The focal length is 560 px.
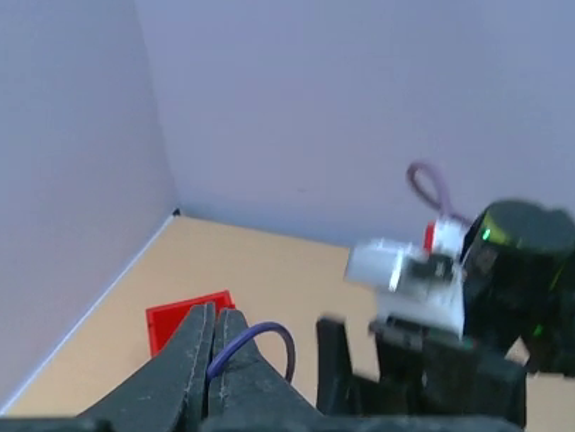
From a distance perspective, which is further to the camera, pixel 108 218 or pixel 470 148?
pixel 108 218

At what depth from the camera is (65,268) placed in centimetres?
80.8

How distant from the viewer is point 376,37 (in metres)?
0.769

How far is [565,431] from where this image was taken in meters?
0.670

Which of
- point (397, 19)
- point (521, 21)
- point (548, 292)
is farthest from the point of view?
point (397, 19)

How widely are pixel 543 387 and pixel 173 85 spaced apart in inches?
27.88

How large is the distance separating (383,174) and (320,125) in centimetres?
12.4

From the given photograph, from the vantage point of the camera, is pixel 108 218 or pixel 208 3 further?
pixel 108 218

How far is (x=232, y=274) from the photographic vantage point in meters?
0.931

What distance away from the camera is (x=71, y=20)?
74.9 cm

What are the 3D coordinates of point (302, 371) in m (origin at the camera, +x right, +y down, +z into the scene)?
(0.020, 0.216, 0.758)

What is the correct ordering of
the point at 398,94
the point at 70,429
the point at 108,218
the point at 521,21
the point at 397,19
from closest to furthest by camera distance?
the point at 70,429 < the point at 521,21 < the point at 397,19 < the point at 398,94 < the point at 108,218

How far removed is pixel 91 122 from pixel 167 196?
0.863ft

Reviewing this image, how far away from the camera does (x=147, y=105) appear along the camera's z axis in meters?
0.946

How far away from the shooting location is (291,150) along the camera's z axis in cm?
92.0

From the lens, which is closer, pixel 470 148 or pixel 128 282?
pixel 470 148

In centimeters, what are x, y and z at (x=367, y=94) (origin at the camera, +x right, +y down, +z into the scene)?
(11.3, -17.3, 82.0)

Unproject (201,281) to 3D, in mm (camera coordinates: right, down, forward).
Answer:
(-145, 110, 921)

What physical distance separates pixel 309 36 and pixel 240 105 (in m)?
0.166

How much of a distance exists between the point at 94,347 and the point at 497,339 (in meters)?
0.616

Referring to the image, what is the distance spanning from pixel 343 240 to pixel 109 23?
20.30 inches

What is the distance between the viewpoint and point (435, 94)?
78.5 centimetres

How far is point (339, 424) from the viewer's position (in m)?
0.033
